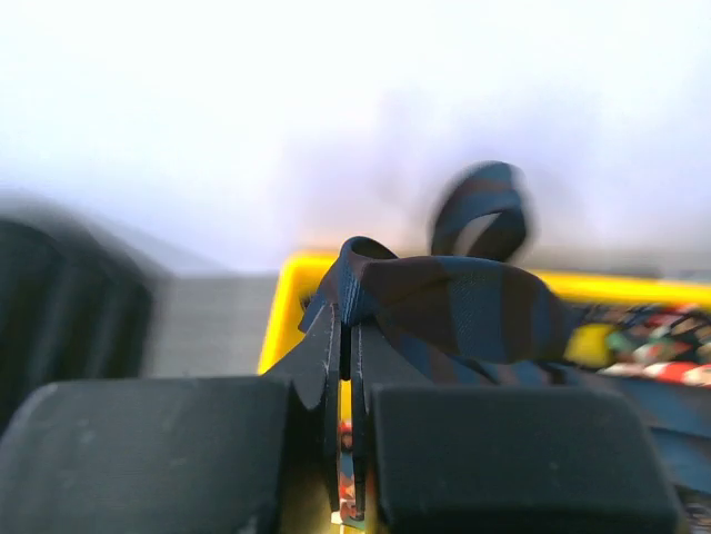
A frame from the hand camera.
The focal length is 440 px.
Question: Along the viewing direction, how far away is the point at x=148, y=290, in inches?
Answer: 18 in.

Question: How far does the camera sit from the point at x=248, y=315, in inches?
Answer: 17 in.

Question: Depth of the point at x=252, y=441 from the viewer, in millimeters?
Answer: 32 mm.

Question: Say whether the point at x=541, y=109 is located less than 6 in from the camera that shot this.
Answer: No.

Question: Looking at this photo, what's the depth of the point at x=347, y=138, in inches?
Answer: 9 in.

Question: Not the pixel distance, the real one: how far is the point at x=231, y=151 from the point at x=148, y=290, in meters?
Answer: 0.27 m.

